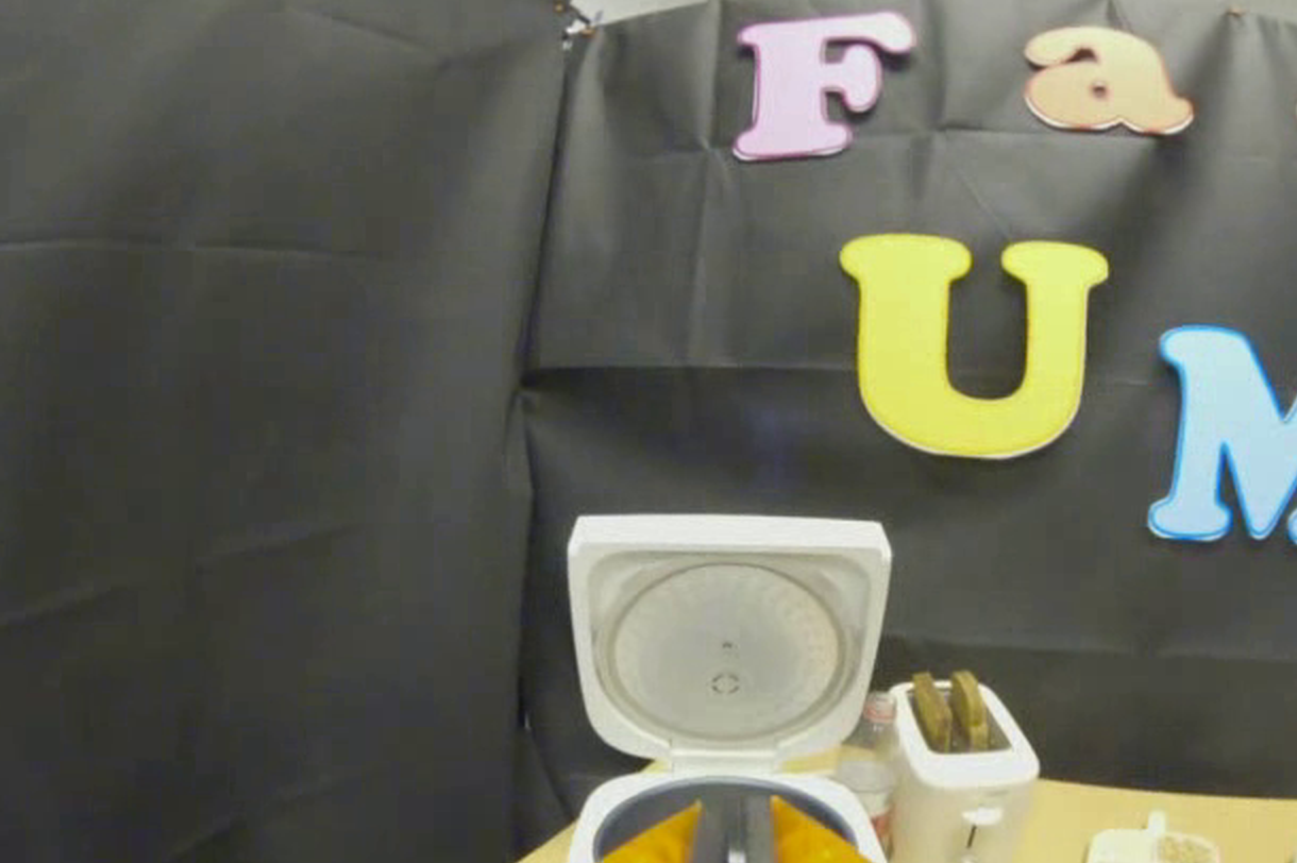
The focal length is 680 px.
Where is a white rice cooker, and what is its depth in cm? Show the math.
Pixel: (728, 655)
Edges: (584, 698), (861, 700)
Size in the image = √((861 - 584)² + (700 - 698)²) = 277 px
Actual size ≈ 25.9 cm
Distance = focal length · actual size / size in the image = 680 · 25.9 / 277 = 63.6 cm
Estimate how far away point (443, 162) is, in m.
0.916
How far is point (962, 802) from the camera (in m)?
0.605
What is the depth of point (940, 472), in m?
0.943
